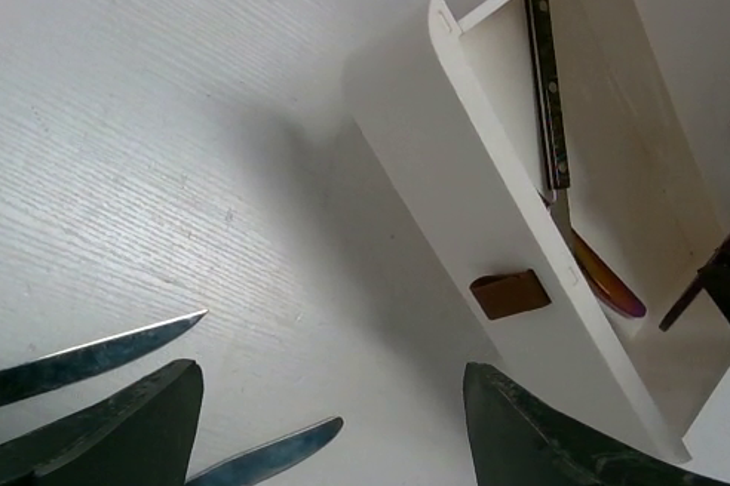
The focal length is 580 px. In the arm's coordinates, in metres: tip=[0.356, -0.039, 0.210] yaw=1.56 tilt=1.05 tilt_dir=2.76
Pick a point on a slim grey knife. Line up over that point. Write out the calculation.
Slim grey knife: at (80, 363)
Spot straight below the gripper: (152, 358)
Offset right in the picture ≈ -0.035 m
Offset up in the picture ≈ -0.002 m
Picture right, in the arm's axes = (cos(yaw), sin(yaw)) = (cos(1.56), sin(1.56)) = (0.011, 1.000)
Picture up, in the arm's axes = (-sin(yaw), cos(yaw)) = (-1.000, 0.011)
Move = offset right × picture right + offset up × picture up = -0.035 × (0.011, 1.000) + (-0.002) × (-1.000, 0.011) = (0.002, -0.035) m
New position = tip + move = (0.356, -0.039) + (0.002, -0.035) = (0.358, -0.074) m
Length of the move = √(0.002² + (-0.035)²) = 0.035 m
Lined up to begin with (within 0.02 m)? 0.035 ≥ 0.02, so no
